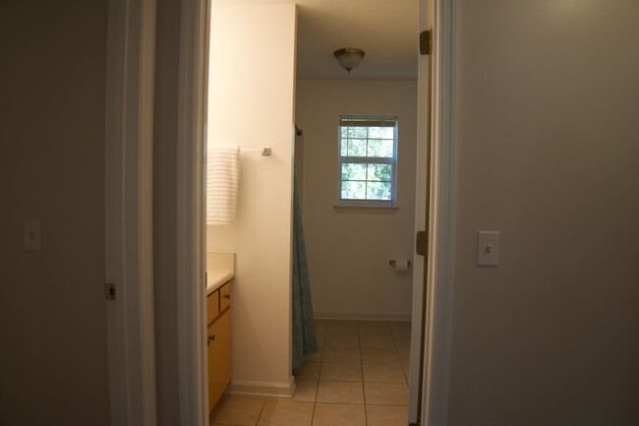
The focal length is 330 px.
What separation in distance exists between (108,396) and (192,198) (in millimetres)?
684

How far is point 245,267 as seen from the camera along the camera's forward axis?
205 cm

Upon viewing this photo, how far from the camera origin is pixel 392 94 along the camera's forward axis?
338cm

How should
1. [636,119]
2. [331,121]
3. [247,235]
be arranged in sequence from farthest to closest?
1. [331,121]
2. [247,235]
3. [636,119]

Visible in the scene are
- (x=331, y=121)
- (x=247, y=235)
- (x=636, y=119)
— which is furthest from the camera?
(x=331, y=121)

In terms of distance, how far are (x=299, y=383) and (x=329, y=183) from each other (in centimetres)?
193

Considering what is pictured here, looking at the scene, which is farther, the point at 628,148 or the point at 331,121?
the point at 331,121

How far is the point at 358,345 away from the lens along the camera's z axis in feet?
9.47

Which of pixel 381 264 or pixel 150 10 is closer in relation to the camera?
pixel 150 10

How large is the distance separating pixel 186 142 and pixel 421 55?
867mm

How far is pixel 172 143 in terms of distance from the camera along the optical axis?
41.4 inches

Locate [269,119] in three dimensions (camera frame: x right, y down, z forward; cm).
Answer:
(-30, -57, 200)

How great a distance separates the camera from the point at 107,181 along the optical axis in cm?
99

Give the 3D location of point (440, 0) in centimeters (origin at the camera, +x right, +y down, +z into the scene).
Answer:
(37, -65, 101)

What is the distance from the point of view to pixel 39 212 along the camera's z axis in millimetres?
1048

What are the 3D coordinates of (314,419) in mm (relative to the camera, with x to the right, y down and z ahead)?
(-31, 1168, 1860)

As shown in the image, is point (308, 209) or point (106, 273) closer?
point (106, 273)

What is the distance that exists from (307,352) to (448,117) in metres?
1.99

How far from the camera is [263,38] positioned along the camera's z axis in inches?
78.4

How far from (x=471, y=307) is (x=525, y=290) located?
178mm

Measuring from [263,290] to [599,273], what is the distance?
5.31ft

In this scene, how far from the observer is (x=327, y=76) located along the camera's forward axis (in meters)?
3.32

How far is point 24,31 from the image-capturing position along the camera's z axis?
1037 millimetres
